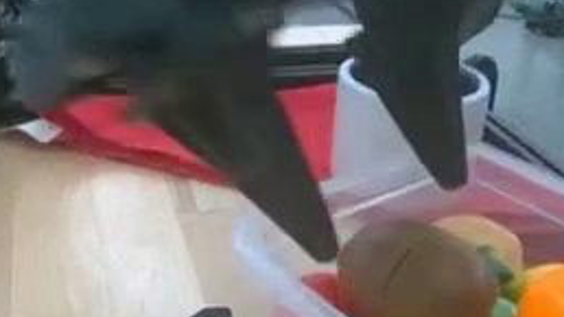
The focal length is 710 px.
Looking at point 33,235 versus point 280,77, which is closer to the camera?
point 33,235

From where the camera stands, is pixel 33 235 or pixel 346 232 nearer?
pixel 346 232

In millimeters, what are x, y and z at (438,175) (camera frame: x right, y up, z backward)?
(61, -7, -274)

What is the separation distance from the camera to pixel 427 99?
27.1cm

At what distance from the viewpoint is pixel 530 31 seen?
3.70m

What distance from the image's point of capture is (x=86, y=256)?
0.40 metres

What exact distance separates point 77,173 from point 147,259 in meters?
0.11

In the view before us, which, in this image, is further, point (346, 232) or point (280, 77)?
point (280, 77)

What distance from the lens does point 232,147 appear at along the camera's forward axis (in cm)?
23.0

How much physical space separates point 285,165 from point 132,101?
5.0 centimetres

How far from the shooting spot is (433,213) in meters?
0.39

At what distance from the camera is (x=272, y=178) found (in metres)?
0.22

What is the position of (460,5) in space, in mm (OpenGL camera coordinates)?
(67, 57, -267)

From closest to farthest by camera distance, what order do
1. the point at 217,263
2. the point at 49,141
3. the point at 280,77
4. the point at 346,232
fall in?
the point at 346,232, the point at 217,263, the point at 49,141, the point at 280,77

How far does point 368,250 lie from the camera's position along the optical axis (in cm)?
28.7

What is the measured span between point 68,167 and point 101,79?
1.047 ft

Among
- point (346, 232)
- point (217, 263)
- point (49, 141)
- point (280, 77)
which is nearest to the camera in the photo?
point (346, 232)

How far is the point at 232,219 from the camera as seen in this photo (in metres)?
0.44

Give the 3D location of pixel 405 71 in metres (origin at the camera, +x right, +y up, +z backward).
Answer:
(0.048, 0.033, -0.274)

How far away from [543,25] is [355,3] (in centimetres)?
366.1

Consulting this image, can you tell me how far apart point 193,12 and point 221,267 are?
0.22m

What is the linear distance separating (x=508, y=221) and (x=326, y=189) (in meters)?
0.11

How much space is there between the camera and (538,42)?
11.693ft
